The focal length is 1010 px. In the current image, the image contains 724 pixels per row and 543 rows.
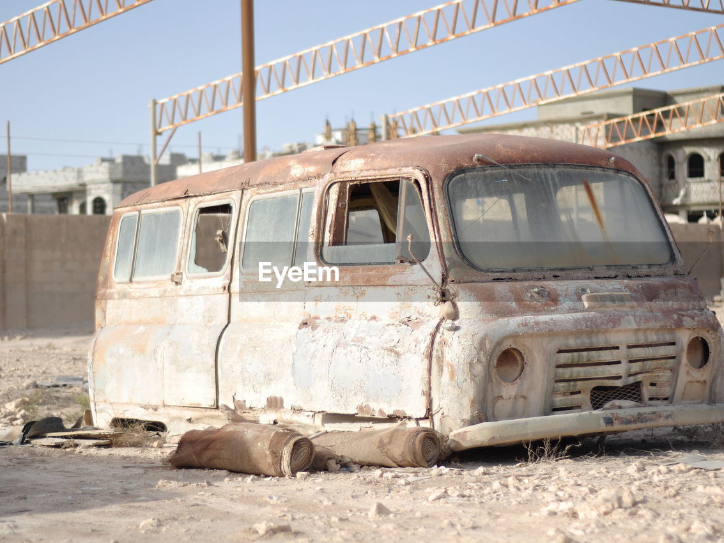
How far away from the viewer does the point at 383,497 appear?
16.7 ft

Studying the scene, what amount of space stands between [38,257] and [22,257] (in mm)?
335

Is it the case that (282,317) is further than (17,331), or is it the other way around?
(17,331)

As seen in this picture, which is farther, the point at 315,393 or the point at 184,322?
the point at 184,322

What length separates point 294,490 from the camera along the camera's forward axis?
536cm

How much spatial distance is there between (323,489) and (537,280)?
72.7 inches

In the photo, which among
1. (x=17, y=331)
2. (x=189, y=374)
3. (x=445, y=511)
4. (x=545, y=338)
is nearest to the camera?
(x=445, y=511)

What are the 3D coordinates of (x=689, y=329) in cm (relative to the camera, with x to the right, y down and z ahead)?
(203, 36, 625)

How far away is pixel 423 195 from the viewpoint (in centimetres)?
616

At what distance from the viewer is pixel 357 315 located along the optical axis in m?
6.31

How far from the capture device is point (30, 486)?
582 centimetres

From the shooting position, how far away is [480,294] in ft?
19.4

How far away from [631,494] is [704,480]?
792mm

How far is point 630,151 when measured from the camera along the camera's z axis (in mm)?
47098

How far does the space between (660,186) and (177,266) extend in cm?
4426

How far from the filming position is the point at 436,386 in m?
5.78

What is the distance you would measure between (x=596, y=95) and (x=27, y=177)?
2975cm

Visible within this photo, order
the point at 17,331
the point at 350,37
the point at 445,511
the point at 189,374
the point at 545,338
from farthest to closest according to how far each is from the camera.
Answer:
the point at 350,37 → the point at 17,331 → the point at 189,374 → the point at 545,338 → the point at 445,511

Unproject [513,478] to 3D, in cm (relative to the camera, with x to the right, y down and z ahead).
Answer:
(79, 108, 527)

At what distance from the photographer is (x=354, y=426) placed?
20.4 feet

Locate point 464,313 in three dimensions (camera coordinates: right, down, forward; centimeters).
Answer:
(60, 25, 586)

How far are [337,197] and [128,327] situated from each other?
8.38 feet

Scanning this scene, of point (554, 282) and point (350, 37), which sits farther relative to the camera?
point (350, 37)
